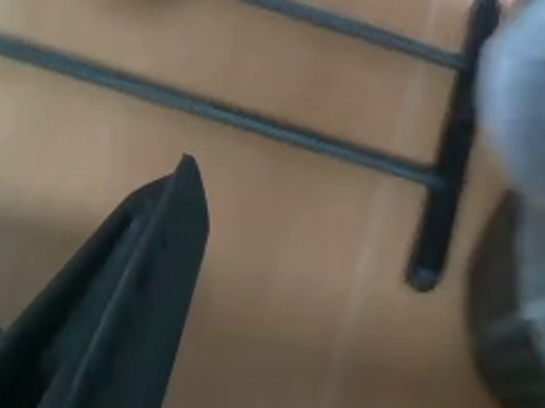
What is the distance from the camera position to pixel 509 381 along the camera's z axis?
0.678 meters

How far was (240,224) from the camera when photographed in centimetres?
77.9

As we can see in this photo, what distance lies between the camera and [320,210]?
785 mm

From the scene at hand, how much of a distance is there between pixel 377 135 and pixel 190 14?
24.0cm

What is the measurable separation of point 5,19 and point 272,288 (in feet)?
1.281

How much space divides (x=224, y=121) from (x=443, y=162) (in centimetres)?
23.5

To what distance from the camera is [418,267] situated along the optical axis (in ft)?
2.473

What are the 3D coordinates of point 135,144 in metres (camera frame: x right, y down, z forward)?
(-0.134, -0.059, 0.799)

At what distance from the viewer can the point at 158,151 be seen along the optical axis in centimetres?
79.8

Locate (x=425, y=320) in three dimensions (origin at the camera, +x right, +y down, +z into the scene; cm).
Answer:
(15.9, 12.2, 75.6)

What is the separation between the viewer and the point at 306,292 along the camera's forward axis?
2.493 ft

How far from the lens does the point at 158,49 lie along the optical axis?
32.65 inches

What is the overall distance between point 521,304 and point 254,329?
0.271 m

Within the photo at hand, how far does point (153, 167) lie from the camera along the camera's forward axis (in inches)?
31.52

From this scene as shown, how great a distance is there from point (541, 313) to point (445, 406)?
21.2 cm

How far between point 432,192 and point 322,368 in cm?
21.7

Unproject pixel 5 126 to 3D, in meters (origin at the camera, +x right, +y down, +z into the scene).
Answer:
(-0.256, -0.075, 0.797)

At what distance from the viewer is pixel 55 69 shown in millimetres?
814
